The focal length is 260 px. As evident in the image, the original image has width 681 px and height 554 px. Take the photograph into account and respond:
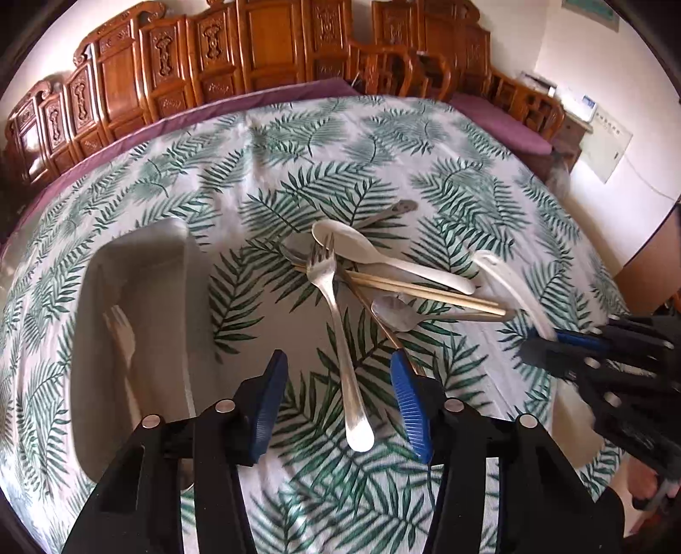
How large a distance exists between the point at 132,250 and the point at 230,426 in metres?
0.218

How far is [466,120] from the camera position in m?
0.468

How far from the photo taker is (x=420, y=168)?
0.323 m

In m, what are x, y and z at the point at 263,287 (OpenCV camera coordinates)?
(-0.065, -0.003, 0.216)

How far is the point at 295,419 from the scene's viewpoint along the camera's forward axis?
0.163m

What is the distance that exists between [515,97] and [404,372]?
149.5 cm

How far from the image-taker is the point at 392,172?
31.1cm

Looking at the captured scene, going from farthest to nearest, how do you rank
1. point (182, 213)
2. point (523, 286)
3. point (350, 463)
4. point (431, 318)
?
point (182, 213) → point (431, 318) → point (350, 463) → point (523, 286)

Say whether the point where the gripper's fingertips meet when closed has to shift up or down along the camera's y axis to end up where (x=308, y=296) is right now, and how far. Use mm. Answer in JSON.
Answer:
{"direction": "up", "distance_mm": 30}

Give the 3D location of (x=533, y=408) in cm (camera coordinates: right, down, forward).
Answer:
(16.8, 10.3, 16.4)

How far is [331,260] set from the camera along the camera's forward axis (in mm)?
200

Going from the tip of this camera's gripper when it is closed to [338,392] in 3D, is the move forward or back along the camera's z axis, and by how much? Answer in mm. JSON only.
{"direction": "forward", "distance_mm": 45}

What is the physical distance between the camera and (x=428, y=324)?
0.205 meters

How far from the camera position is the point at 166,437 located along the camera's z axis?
6.1 centimetres

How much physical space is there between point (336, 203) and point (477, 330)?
19.2 cm

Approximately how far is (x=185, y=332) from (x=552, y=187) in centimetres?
182.3

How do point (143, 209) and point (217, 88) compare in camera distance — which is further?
point (217, 88)

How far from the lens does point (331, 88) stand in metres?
0.797

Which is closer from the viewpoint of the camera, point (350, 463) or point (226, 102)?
point (350, 463)

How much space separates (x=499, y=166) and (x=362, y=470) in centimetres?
47.5

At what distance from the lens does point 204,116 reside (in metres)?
0.690

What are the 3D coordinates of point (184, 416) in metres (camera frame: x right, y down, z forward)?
(-0.118, 0.095, 0.156)

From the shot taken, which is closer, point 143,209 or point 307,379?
point 307,379

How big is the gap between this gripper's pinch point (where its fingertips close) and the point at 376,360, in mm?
67

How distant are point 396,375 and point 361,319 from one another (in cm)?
9.4

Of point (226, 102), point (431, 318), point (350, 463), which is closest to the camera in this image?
point (350, 463)

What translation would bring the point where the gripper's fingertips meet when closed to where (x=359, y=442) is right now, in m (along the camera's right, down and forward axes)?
(0.014, 0.068, 0.024)
